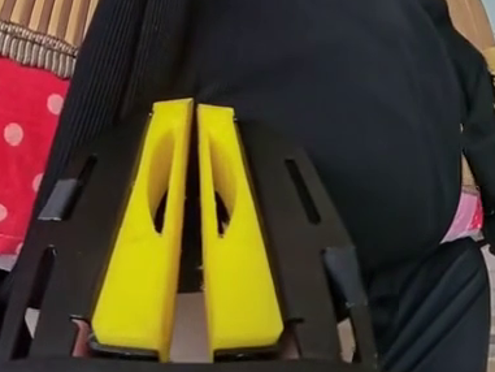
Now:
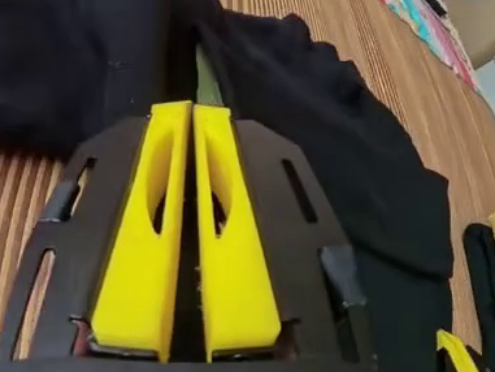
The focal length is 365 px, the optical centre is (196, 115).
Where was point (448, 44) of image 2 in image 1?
out of view
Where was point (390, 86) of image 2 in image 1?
out of view
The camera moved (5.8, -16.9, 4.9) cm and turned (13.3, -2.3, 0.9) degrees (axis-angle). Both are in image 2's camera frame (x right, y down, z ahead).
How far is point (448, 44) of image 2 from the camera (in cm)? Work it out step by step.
Match in image 1: out of view, so can't triangulate
Depth by eye ≈ 124.4 cm
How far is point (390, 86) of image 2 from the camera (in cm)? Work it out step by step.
Match in image 1: out of view, so can't triangulate
Depth by eye ≈ 64.0 cm
